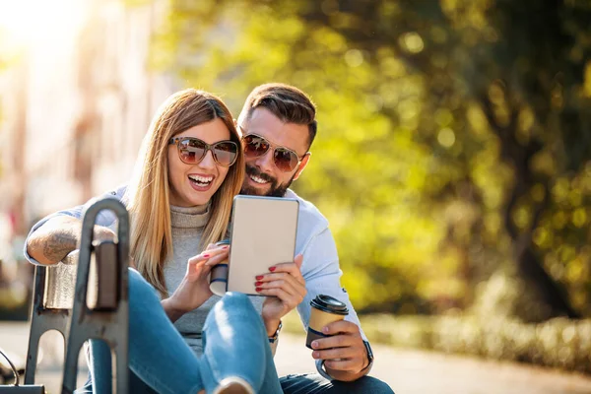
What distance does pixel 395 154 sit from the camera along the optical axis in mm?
20734

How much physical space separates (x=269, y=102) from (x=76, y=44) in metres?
39.7

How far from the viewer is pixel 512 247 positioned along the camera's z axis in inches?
672

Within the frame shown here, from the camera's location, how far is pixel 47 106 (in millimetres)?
52219

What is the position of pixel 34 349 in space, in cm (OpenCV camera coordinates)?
(-95, 55, 349)

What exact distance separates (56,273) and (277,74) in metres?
15.0

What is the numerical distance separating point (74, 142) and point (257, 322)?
4065 cm

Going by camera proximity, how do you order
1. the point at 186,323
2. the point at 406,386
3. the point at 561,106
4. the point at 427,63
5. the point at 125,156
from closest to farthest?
the point at 186,323
the point at 406,386
the point at 561,106
the point at 427,63
the point at 125,156

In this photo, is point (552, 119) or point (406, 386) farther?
point (552, 119)

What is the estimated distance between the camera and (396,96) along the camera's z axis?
717 inches

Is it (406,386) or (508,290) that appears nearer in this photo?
(406,386)

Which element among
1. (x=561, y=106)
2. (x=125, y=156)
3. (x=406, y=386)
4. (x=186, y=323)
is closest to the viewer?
(x=186, y=323)

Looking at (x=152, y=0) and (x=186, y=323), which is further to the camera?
(x=152, y=0)

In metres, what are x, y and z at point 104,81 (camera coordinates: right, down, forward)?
(-7.18, -4.36, 36.12)

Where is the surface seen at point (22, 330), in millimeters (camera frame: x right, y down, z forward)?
(-5306, 2591, 18625)

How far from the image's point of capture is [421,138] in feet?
56.5

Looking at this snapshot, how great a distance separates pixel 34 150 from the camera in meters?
56.0

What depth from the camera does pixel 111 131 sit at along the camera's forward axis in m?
33.4

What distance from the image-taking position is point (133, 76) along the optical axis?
3066 cm

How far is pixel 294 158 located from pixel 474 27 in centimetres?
983

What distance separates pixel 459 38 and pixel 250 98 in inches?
380

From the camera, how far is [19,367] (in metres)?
5.15

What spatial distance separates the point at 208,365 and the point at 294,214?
62 centimetres
